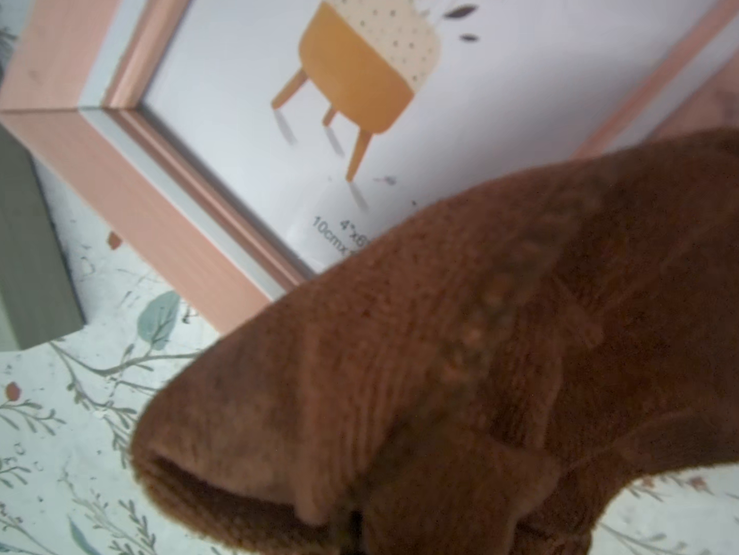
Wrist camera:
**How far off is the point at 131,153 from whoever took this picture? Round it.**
about 11 centimetres

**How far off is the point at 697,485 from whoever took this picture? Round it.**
about 9 centimetres

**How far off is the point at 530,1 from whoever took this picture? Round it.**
about 7 centimetres

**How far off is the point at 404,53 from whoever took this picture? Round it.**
about 8 centimetres

